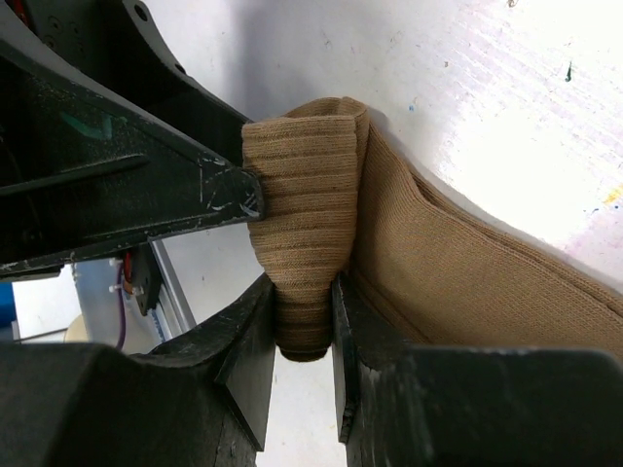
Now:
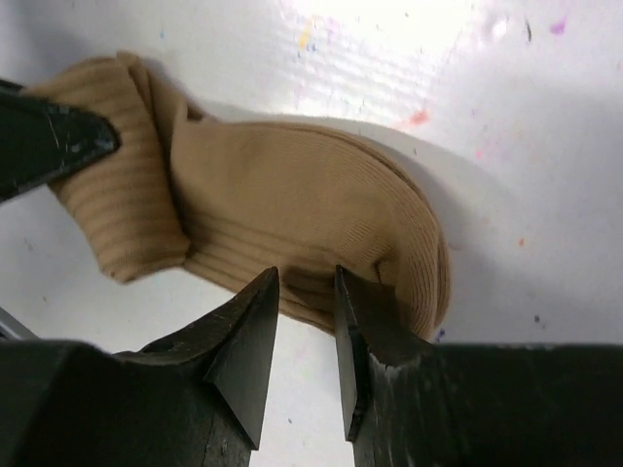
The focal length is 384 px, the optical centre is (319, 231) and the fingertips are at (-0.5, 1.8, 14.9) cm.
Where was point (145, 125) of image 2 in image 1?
[342, 191]
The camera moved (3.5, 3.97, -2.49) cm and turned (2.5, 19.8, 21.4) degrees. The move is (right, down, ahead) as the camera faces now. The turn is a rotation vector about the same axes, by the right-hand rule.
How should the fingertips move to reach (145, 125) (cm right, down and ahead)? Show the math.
In image 1: (342, 191)
Lens distortion: small
Without the rotation = (342, 191) rotated by (-2.5, -19.8, -21.4) degrees = (195, 226)
Shift in y = 226 - 125 = 101 px
Pixels from centre = 226 - 231 = -5 px
Depth = (focal length × move down - pixels from centre × move ahead) / shift = (384 × 3.97 - (-5) × (-2.49)) / 101 = (1524.48 - 12.45) / 101 = 1512.03 / 101 = 15.0 cm
Right of the camera = (x - centre x) × depth / focal length = (145 - 319) × 15.0 / 384 = -6.8 cm
Down from the camera = (y - centre y) × depth / focal length = (125 - 231) × 15.0 / 384 = -4.1 cm
From the fingertips = (right, down, depth) - fingertips = (-6.8, -4.1, 15.0) - (-0.5, 1.8, 14.9) = (-6.3, -5.9, 0.1) cm
Between the fingers? no
